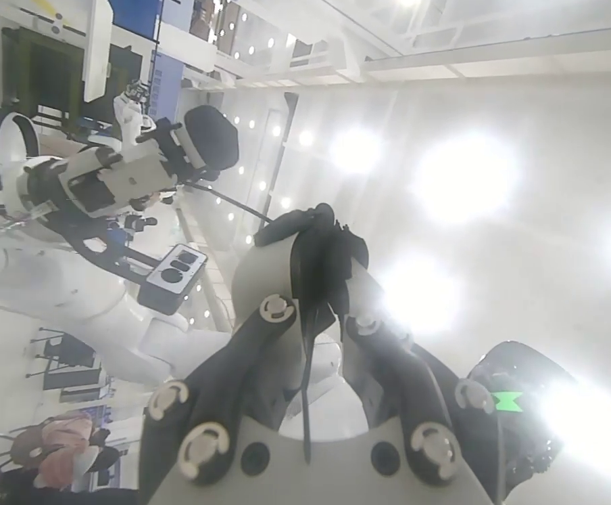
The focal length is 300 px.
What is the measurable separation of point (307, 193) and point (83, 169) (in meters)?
6.151

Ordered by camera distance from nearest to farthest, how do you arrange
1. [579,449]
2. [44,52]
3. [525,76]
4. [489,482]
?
[489,482], [44,52], [579,449], [525,76]

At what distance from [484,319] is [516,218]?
128.8 centimetres

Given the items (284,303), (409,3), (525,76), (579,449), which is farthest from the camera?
(409,3)

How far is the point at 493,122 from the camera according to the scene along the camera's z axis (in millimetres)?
3696

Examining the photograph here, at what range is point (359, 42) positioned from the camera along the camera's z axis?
5.179 meters

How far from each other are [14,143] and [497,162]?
14.947ft

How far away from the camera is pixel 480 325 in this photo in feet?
11.950

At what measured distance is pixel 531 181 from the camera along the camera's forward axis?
3.317 meters

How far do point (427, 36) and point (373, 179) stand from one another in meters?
2.263

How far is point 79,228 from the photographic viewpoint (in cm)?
26.5

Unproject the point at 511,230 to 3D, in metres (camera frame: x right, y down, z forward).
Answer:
(2.506, -0.273, 3.448)

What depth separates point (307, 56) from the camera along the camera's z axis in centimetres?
568.9

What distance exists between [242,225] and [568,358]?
5934 millimetres

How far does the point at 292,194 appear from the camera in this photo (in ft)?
21.527

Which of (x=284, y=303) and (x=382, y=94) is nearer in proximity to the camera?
(x=284, y=303)

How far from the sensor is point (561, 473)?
2.844 m

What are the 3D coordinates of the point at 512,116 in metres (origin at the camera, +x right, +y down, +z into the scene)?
(2.618, -1.719, 3.535)

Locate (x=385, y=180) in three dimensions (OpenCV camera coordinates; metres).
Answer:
(1.373, -1.224, 4.927)

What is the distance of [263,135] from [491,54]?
459.7 cm

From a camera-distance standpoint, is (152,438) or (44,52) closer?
(152,438)

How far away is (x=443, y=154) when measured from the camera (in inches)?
165.25

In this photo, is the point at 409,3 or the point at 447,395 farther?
the point at 409,3
